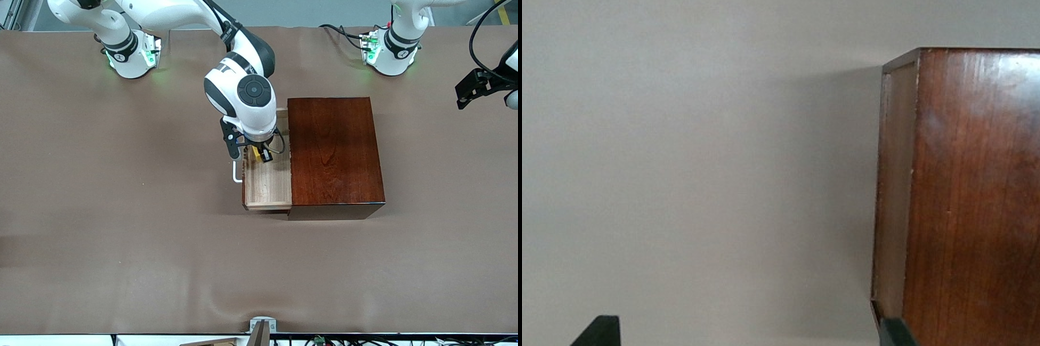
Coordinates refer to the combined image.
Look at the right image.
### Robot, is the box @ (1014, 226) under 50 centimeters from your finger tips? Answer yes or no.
yes

